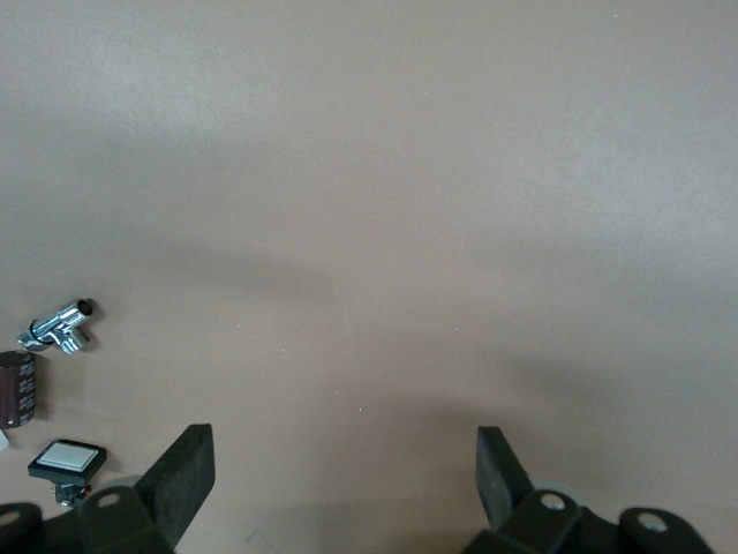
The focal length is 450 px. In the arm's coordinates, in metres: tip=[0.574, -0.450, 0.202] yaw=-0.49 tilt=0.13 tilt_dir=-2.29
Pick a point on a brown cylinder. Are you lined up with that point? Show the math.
Brown cylinder: at (16, 362)
Spot straight below the gripper: (367, 303)
Error right in the picture ≈ -0.296 m
Error up in the picture ≈ -0.046 m
Picture right, in the arm's axes = (cos(yaw), sin(yaw)) = (cos(-0.49), sin(-0.49)) = (0.882, -0.471)
Picture up, in the arm's axes = (-sin(yaw), cos(yaw)) = (0.471, 0.882)
Move = error right × picture right + error up × picture up = -0.296 × (0.882, -0.471) + (-0.046) × (0.471, 0.882) = (-0.283, 0.099) m
New position = tip + move = (0.574, -0.450) + (-0.283, 0.099) = (0.291, -0.351) m
Length of the move = √((-0.283)² + 0.099²) = 0.300 m
Lined up (within 0.02 m)? 0.300 ≥ 0.02, so no
